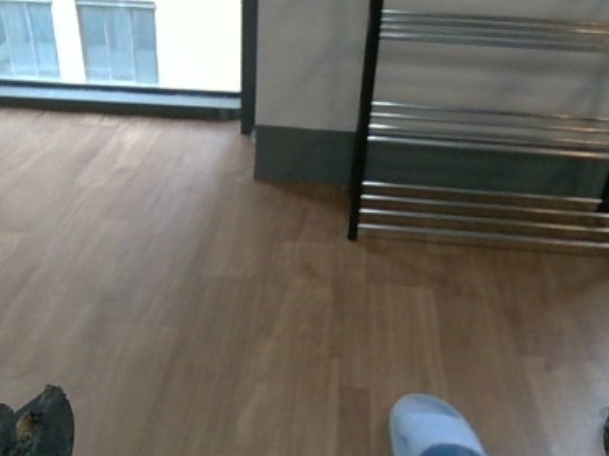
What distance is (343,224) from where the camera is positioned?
3.989 ft

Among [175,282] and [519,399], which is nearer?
[519,399]

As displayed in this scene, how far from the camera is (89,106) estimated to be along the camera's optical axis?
173.0 centimetres

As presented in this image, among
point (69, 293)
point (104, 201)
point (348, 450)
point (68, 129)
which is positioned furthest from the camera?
point (68, 129)

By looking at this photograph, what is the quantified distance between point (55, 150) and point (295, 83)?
59.7 cm

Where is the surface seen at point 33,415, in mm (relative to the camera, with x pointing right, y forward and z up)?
(-37, 87, -26)

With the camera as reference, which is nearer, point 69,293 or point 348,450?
point 348,450

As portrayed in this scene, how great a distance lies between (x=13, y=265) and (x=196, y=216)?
1.098 feet

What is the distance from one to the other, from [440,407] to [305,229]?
49.7 centimetres

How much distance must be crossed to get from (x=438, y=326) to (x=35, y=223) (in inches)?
29.21

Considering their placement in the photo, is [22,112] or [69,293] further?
[22,112]

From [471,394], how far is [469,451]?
14.5 cm

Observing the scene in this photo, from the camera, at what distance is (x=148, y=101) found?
1.740 meters

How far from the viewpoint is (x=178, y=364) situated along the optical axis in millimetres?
856

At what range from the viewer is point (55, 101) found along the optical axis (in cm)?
173.3

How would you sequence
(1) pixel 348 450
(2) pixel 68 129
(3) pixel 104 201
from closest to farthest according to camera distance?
(1) pixel 348 450 < (3) pixel 104 201 < (2) pixel 68 129

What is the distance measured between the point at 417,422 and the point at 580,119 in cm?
76.0

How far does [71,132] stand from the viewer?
158.9cm

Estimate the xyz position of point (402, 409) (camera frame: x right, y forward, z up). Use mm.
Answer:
(115, 763, -212)

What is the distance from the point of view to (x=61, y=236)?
3.763 feet

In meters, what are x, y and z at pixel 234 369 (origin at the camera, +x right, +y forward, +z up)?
(-0.092, 0.855, -0.187)

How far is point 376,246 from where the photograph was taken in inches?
45.35

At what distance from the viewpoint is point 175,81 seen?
6.187 feet
